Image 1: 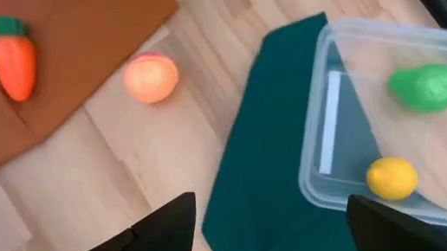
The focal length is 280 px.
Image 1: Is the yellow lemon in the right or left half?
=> Right
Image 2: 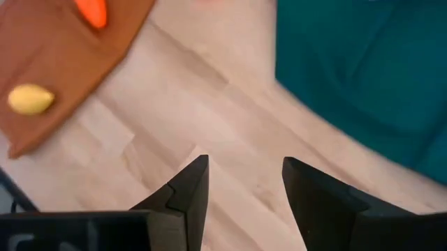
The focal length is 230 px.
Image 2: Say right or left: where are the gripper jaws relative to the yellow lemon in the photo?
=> Right
